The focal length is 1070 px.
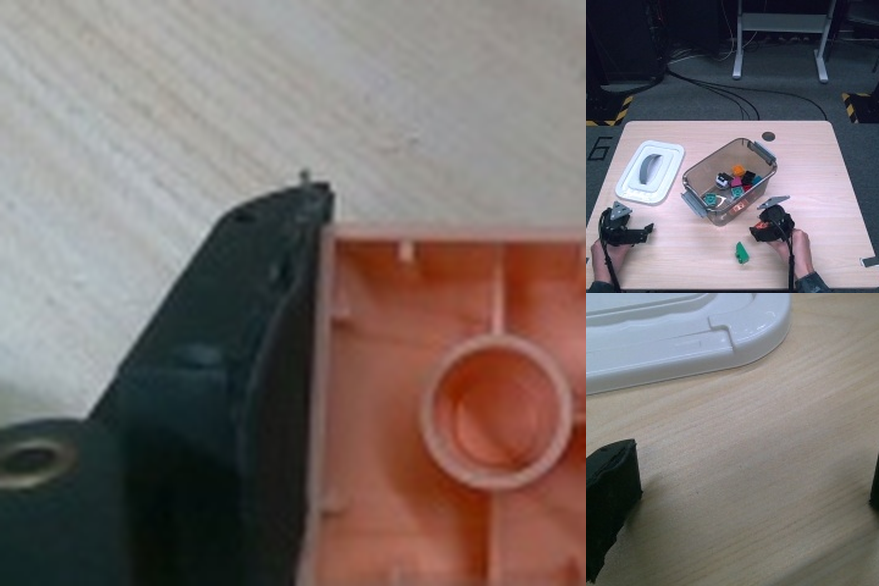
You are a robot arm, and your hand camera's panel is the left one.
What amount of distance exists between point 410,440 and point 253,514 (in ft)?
0.056

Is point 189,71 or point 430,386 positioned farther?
point 189,71

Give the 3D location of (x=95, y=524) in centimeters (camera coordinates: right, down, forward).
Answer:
(-1.1, 1.3, 6.5)

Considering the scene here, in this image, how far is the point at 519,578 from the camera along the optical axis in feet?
0.269

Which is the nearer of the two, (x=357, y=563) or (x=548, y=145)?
(x=357, y=563)

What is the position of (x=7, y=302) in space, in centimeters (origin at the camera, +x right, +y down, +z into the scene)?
(-3.4, 0.1, 14.0)

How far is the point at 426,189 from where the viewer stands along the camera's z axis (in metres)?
0.129

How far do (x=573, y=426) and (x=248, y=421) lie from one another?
0.027m

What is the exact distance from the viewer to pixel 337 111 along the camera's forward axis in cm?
13.4

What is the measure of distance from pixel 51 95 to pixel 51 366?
0.035m

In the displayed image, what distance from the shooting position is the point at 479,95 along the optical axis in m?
0.130

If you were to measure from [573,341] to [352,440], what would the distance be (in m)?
0.019

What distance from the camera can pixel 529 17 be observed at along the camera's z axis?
0.130m

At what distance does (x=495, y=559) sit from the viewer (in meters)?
0.083

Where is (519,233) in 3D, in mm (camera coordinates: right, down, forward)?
(18, -5, 84)

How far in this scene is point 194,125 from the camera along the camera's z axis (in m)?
0.139

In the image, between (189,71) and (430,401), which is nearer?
(430,401)

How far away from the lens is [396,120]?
132 mm

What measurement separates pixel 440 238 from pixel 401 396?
0.52 inches

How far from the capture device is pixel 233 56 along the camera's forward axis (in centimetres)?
14.0

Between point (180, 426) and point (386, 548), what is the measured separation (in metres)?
0.022
